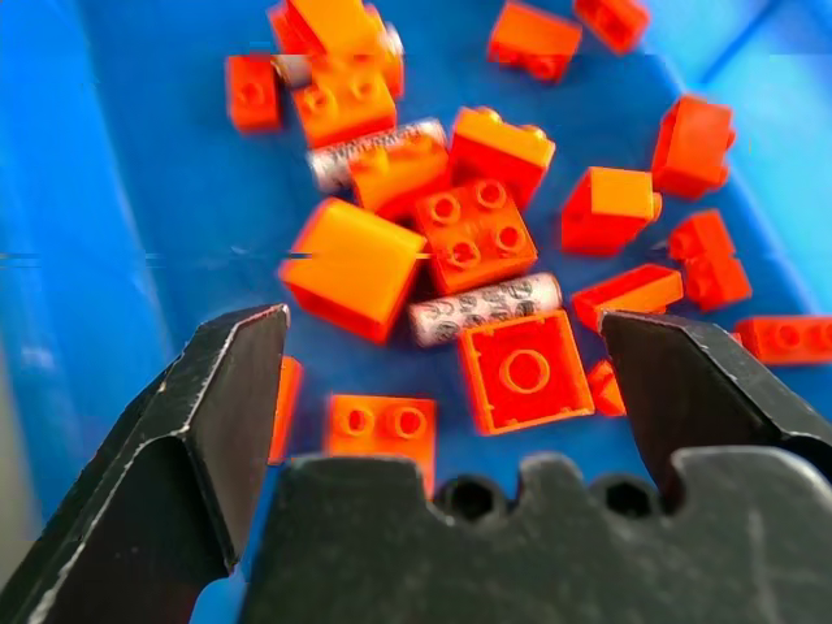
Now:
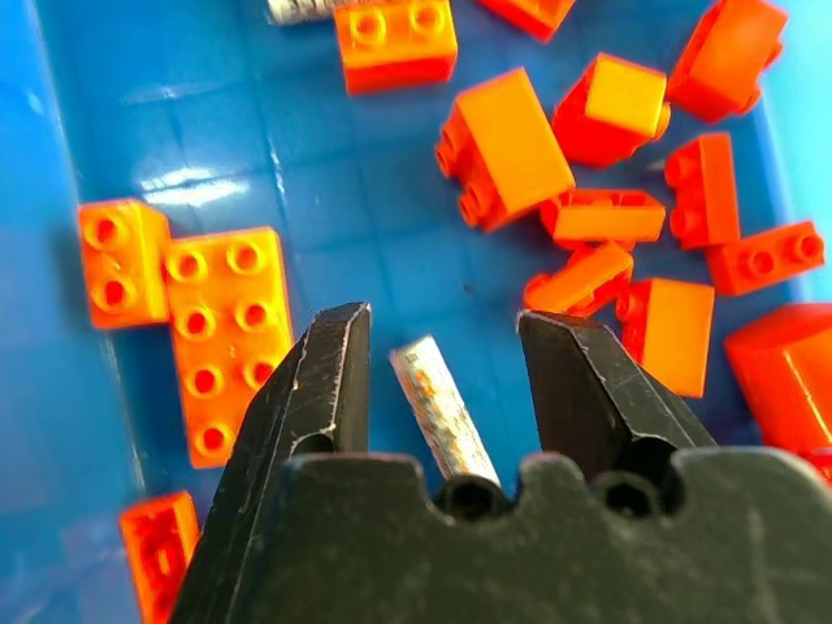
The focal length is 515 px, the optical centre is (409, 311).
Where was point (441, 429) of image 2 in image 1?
hidden
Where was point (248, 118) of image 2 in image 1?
hidden
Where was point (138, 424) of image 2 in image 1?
hidden
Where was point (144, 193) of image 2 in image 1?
hidden
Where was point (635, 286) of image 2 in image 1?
hidden
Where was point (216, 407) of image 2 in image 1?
hidden
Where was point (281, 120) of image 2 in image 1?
hidden
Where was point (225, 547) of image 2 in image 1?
on the gripper
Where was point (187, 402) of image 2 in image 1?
hidden
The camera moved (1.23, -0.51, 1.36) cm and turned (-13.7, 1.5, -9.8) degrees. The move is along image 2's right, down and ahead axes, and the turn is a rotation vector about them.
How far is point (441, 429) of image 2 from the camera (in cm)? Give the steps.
Match in image 1: hidden, so can't triangulate
Depth by eye ~ 13.7 cm
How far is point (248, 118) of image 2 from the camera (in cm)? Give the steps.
Match in image 1: hidden, so can't triangulate
Depth by eye ~ 14.5 cm
